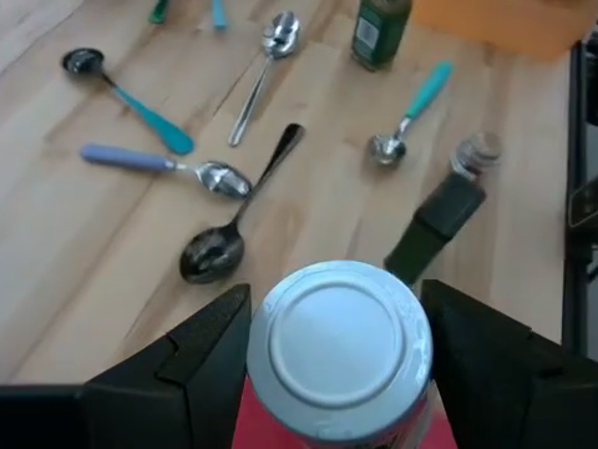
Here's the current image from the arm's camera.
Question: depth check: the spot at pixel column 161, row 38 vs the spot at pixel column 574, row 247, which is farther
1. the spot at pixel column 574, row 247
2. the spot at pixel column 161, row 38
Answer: 2

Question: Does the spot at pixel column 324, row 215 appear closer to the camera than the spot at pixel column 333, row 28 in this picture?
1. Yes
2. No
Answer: 1

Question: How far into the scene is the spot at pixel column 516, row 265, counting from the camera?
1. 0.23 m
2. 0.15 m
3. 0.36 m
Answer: 3

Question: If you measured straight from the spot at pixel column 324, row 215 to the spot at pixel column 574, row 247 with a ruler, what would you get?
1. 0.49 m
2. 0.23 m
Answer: 2

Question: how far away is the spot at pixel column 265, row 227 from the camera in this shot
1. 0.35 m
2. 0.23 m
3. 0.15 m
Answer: 1

